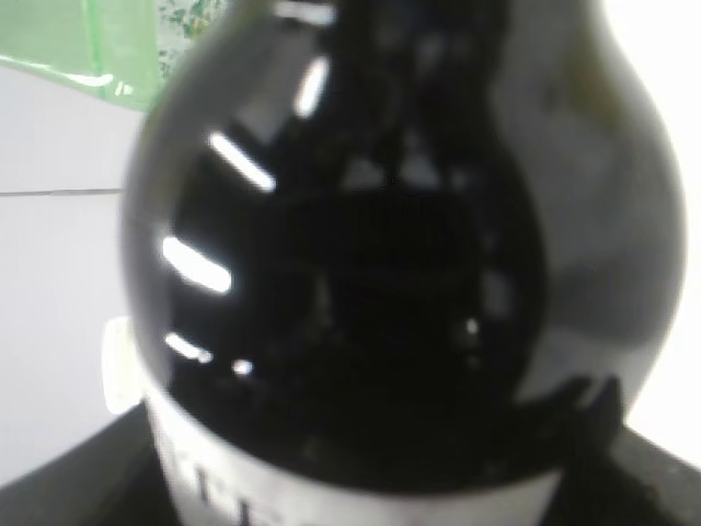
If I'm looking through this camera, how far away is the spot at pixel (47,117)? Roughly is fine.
35 centimetres
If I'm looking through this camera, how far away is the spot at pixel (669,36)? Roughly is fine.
15 centimetres
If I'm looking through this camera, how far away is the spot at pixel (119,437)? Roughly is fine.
8 centimetres
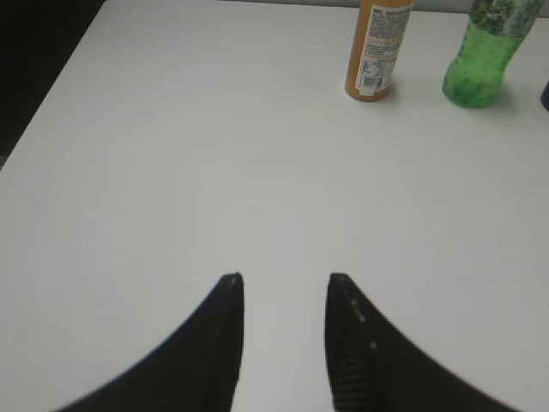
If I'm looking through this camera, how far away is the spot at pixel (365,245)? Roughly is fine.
37 centimetres
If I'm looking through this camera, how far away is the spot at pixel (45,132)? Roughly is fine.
45 centimetres
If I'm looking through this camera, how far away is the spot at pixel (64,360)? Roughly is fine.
31 centimetres
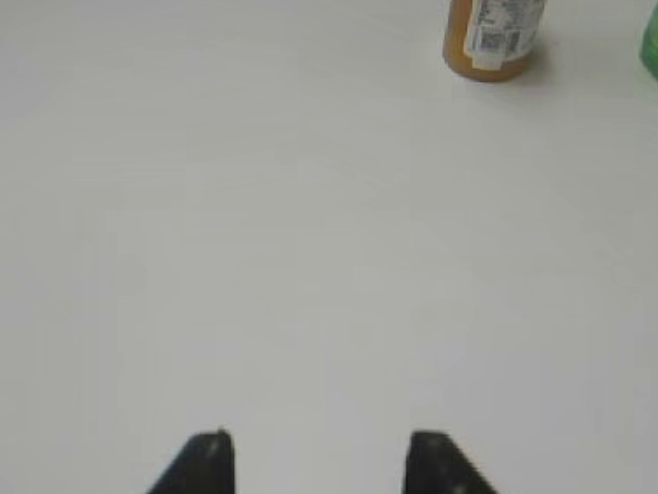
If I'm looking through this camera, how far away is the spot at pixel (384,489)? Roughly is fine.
34 centimetres
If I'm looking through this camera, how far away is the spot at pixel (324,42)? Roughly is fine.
52 centimetres
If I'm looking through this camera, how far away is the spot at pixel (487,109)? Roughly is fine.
48 centimetres
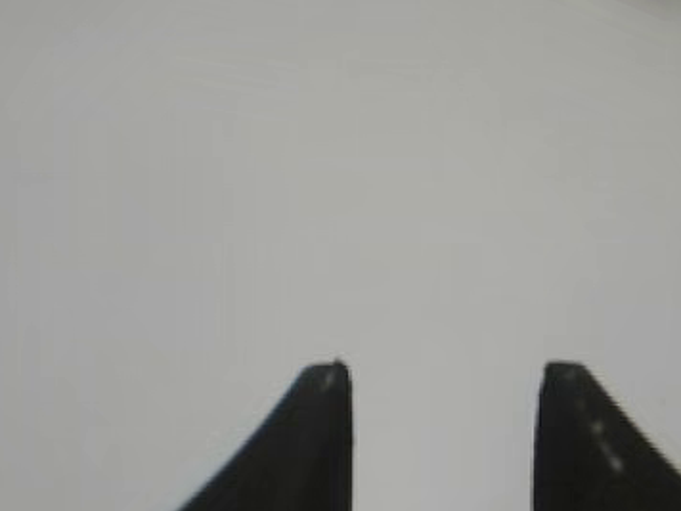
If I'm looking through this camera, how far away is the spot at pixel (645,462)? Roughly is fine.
9 centimetres
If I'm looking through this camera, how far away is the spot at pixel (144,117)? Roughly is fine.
43 centimetres
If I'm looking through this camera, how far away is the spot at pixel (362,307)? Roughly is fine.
37 centimetres
